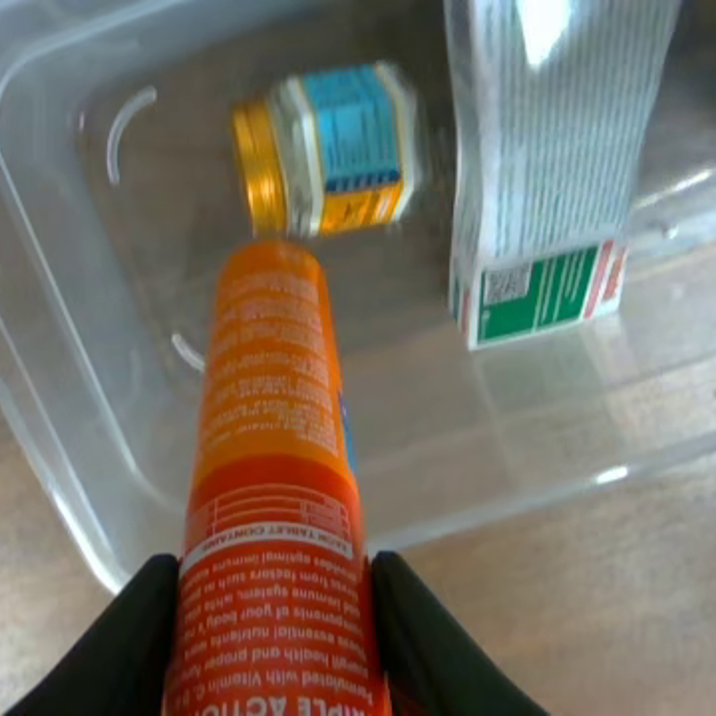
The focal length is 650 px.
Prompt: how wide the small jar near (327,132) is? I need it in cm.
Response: 4.7 cm

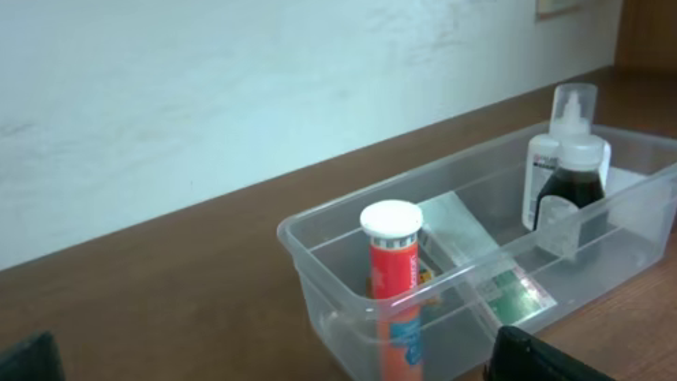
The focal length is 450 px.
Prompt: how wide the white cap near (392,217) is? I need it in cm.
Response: 3.3 cm

